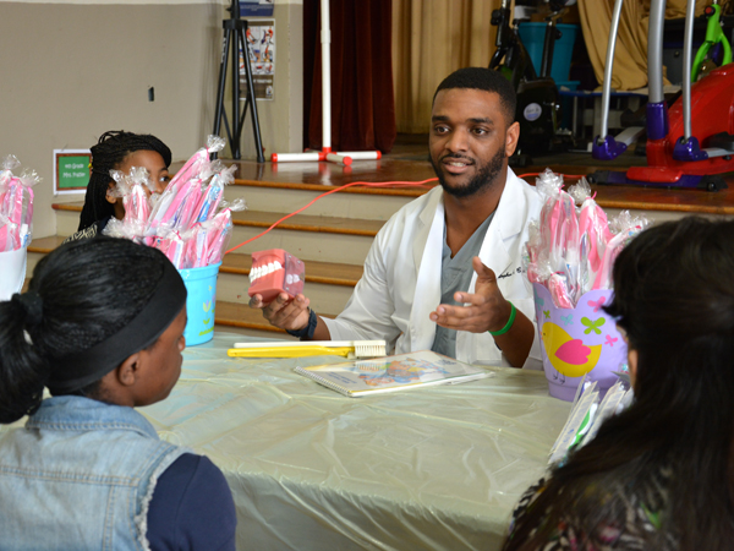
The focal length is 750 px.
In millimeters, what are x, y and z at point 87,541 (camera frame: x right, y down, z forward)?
(-285, 271, 762)

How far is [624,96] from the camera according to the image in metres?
5.48

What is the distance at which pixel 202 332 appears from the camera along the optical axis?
1.65m

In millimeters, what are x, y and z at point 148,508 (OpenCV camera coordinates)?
(-223, 238, 762)

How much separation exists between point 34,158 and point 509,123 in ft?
8.53

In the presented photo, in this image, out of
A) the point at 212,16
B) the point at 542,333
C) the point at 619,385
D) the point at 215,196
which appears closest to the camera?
the point at 619,385

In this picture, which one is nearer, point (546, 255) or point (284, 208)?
point (546, 255)

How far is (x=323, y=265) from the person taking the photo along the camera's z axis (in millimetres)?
3240

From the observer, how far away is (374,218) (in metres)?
3.46

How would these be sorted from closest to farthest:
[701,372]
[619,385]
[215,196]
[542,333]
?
1. [701,372]
2. [619,385]
3. [542,333]
4. [215,196]

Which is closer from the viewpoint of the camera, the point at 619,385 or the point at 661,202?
the point at 619,385

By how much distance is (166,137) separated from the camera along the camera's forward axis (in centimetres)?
440

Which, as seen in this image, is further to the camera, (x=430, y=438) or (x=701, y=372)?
(x=430, y=438)

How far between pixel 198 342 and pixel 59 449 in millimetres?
859

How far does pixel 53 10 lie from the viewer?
3598 millimetres

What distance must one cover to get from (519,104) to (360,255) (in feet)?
5.64

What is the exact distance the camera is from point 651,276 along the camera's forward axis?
0.64 metres

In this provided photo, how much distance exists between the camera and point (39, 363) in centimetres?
79

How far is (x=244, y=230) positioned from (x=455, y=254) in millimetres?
1736

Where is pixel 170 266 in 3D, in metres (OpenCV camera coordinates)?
(-0.23, -0.01, 0.89)

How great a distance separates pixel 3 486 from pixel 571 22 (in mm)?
5849

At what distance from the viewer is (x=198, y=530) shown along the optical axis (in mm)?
781

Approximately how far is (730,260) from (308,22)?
5.03 m
